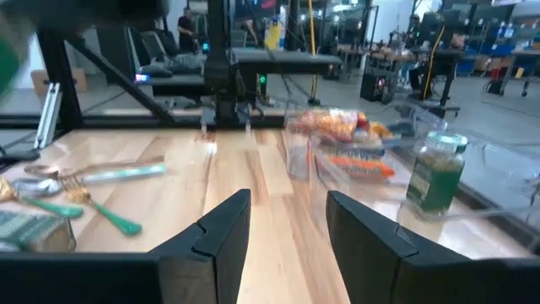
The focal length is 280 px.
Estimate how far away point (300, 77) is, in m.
1.022
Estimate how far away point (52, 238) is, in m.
0.260
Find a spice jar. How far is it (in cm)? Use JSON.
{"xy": [440, 164], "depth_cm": 31.1}
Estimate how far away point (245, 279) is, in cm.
26.7
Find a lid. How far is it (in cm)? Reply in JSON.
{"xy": [445, 142], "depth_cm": 31.1}
